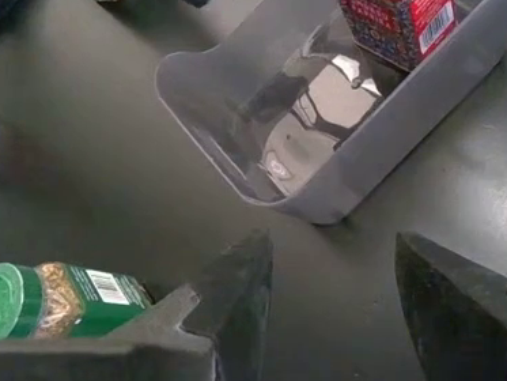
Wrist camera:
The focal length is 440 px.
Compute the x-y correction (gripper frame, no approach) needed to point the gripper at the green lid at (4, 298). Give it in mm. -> The in-plane displacement from the gripper axis to the green lid at (4, 298) amounts to 159 millimeters to the left and 84 millimeters down.
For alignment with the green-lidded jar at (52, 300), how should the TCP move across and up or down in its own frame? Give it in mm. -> Move 141 millimeters to the left and 91 millimeters down.
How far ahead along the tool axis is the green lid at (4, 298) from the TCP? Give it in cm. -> About 9.4 centimeters.
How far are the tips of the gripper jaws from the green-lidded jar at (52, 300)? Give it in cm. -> Estimated at 19.7 centimeters.
